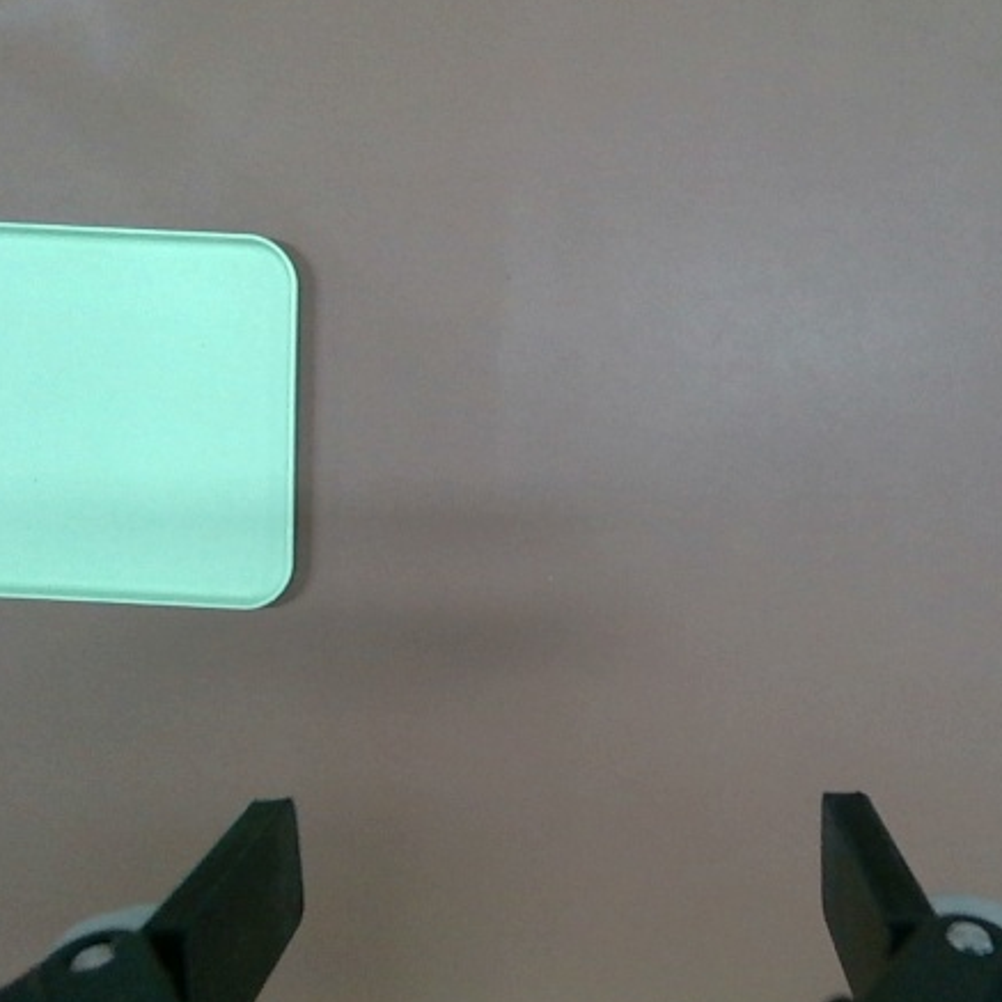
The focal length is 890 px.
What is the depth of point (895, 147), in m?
0.616
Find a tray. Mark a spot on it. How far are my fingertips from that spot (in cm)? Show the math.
Where the fingertips would meet: pixel (561, 808), depth ≈ 16.4 cm
Tray: pixel (88, 384), depth ≈ 62.9 cm
Forward = object depth - fingertip depth = 62.9 - 16.4 = 46.5 cm
Right of the fingertips ≈ -36.9 cm
Down from the fingertips ≈ -13.2 cm
Distance = sqrt(forward^2 + right^2 + down^2) = sqrt(46.5^2 + (-36.9)^2 + (-13.2)^2) = 60.8 cm
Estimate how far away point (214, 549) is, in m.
0.639
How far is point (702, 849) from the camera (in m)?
0.663
